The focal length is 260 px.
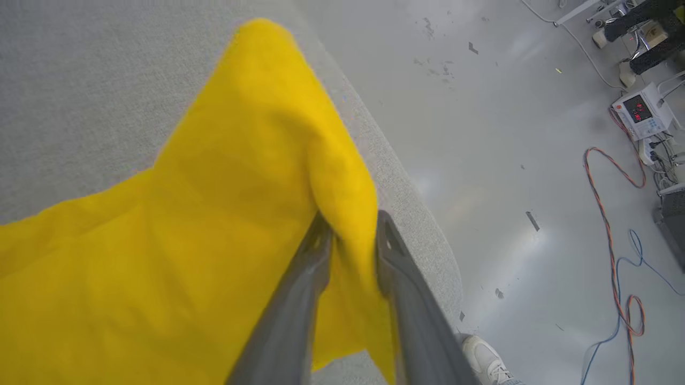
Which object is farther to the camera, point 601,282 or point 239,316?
point 601,282

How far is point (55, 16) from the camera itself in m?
0.169

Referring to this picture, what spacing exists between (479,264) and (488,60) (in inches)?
13.03

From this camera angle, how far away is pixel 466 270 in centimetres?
27.8

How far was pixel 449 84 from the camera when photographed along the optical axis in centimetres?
36.0

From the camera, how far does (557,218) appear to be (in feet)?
1.207

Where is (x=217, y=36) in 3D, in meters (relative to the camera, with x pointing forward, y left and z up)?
(0.215, 0.103, 0.127)

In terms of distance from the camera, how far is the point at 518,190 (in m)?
0.351

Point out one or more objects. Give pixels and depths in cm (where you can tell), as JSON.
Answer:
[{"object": "garment", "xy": [188, 240], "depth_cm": 13.4}, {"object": "pale floor", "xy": [508, 160], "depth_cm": 36.2}, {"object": "white shoe", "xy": [484, 357]}, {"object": "small box", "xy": [639, 109]}, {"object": "cushion", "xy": [80, 80], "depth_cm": 16.3}]

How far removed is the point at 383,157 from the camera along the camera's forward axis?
0.267m

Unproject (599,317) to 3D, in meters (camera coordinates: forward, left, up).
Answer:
(0.365, -0.372, -0.186)

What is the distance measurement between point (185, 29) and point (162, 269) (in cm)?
18.6

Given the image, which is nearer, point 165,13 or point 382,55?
point 165,13

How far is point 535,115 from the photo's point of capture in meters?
0.428

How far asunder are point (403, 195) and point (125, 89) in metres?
0.237

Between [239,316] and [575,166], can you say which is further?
[575,166]

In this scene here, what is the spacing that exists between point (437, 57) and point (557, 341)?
399 millimetres

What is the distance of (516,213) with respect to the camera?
337 mm
